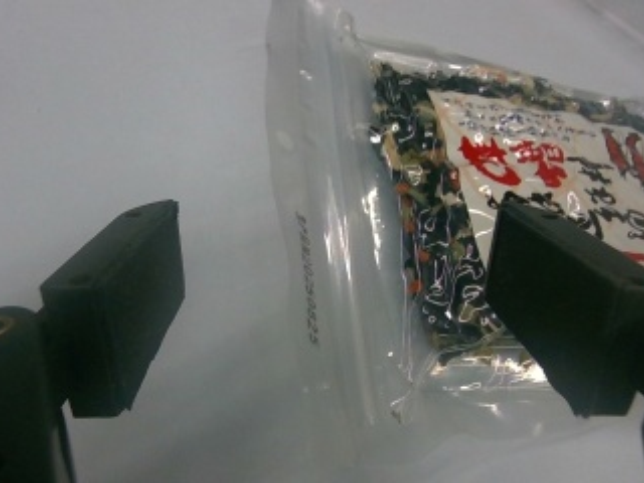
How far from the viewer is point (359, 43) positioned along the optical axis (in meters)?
0.229

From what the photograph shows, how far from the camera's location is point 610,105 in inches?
9.28

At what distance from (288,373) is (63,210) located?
0.086 meters

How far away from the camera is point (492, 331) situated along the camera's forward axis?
134 millimetres

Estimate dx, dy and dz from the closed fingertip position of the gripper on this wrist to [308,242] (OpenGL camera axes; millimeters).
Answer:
(-6, -5, -44)

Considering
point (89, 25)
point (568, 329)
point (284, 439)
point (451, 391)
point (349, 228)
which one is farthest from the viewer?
point (89, 25)

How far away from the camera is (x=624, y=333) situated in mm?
73

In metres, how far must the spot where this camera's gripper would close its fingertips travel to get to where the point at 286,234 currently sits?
0.045

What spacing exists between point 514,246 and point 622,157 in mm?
147

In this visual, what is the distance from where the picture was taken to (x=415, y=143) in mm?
172

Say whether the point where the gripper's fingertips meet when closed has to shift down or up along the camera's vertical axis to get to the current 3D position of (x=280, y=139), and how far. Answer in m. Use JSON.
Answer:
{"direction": "up", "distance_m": 0.036}

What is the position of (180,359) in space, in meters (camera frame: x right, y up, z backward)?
(-0.039, -0.032, -0.118)

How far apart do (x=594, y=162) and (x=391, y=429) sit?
15.0 cm

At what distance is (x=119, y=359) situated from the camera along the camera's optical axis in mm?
73

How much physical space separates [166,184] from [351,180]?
0.070 metres

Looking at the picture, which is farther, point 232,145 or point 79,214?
point 232,145

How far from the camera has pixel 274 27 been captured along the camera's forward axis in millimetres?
219

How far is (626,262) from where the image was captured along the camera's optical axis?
7.9 cm

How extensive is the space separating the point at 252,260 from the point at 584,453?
0.390 feet

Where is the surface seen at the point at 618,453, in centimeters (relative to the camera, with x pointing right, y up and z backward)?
(9.3, -6.6, -13.8)

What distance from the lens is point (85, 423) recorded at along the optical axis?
0.104 metres

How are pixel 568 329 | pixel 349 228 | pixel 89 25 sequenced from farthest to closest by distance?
pixel 89 25 > pixel 349 228 > pixel 568 329

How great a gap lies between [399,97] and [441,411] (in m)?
0.126

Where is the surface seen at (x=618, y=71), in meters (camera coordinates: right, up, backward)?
(0.195, 0.112, -0.291)

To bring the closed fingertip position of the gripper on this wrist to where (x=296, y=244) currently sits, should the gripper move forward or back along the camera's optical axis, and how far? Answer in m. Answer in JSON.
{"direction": "forward", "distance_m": 0.042}

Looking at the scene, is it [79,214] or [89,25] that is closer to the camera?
[79,214]

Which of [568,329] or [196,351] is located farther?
[196,351]
